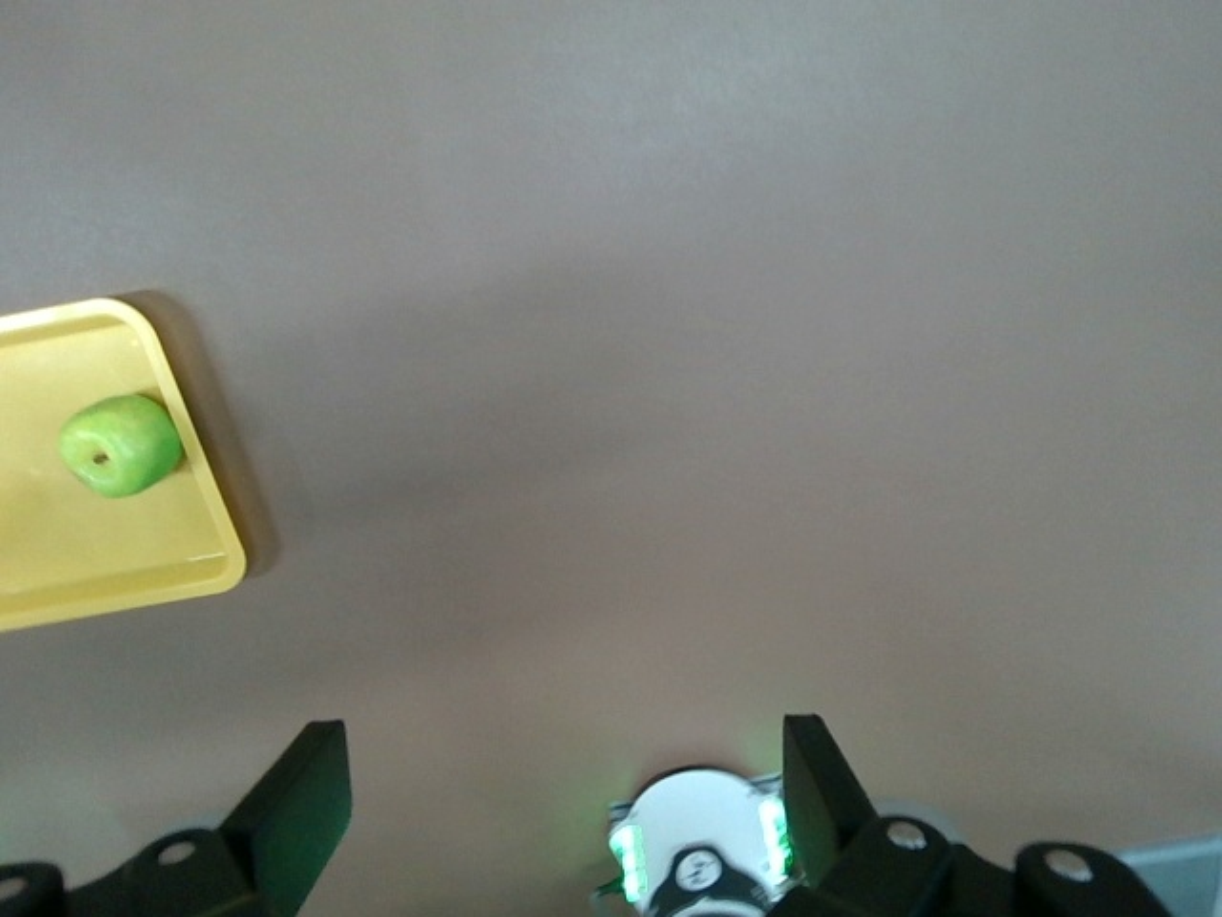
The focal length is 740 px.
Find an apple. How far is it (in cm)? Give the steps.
Position in the image: (121, 446)
Edge pixels: (98, 401), (143, 490)
Size in the image = √((143 − 98)² + (490 − 401)²) = 100 px
Actual size ≈ 7.6 cm
Depth = focal length × actual size ÷ size in the image = 740 × 7.6 ÷ 100 = 56.2 cm
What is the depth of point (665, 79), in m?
0.537
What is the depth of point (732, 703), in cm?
74.1
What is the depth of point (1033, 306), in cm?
59.9
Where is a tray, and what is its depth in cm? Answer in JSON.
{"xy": [115, 566], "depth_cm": 67.3}
